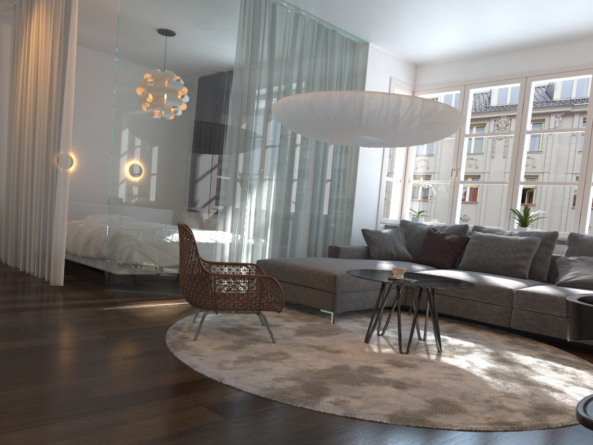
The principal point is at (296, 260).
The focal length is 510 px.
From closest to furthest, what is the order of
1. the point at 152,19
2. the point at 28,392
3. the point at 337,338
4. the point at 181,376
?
1. the point at 28,392
2. the point at 181,376
3. the point at 337,338
4. the point at 152,19

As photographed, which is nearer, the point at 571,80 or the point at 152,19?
the point at 152,19

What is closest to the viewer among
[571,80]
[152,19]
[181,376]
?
[181,376]

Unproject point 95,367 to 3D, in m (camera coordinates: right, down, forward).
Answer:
(-0.99, 0.52, 2.53)

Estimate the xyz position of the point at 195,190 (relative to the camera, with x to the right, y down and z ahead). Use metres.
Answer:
(-0.85, -0.60, 4.32)

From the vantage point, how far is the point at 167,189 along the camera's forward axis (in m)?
4.13

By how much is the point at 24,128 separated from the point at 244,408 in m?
4.36

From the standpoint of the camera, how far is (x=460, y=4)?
4.50m

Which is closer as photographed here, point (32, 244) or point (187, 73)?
point (187, 73)

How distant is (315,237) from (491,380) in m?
2.89

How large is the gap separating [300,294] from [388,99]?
5.65 feet

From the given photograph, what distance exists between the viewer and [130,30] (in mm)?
3761

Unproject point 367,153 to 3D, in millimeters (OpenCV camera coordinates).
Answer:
(813, -1228, 5869)

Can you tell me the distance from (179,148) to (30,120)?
74.0 inches

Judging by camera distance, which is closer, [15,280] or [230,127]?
[230,127]

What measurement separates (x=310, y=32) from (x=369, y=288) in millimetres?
2619

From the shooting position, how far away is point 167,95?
403 cm

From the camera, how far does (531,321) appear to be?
386 cm

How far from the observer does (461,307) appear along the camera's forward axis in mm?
4268

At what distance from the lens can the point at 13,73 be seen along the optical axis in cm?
538

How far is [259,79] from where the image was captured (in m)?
4.65

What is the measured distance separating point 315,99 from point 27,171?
3214 mm

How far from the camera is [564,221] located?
2187 inches
